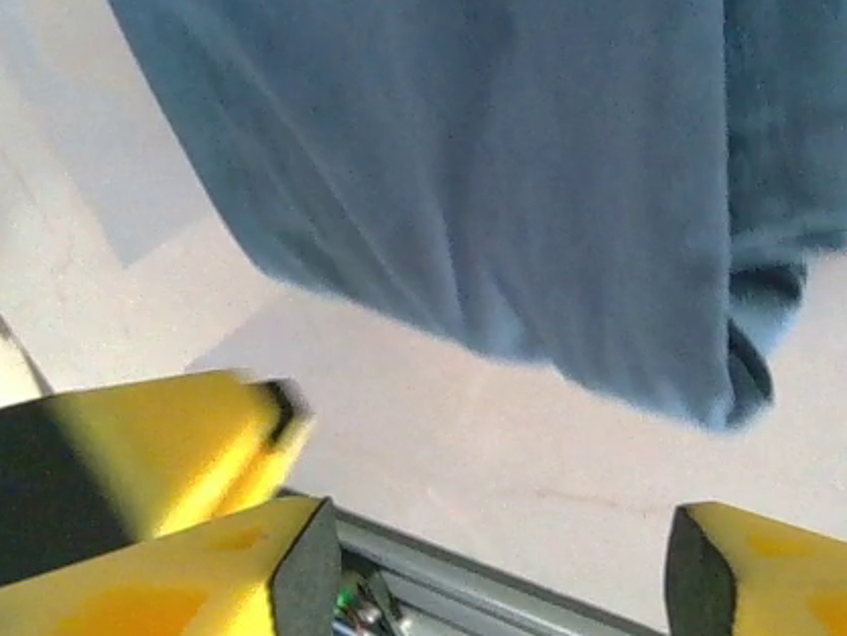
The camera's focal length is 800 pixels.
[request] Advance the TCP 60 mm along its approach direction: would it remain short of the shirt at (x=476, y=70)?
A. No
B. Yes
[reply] B
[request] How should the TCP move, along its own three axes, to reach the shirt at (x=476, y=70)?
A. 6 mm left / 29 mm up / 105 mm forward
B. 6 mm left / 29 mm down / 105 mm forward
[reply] A
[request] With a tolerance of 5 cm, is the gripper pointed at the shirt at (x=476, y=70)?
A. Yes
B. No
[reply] A
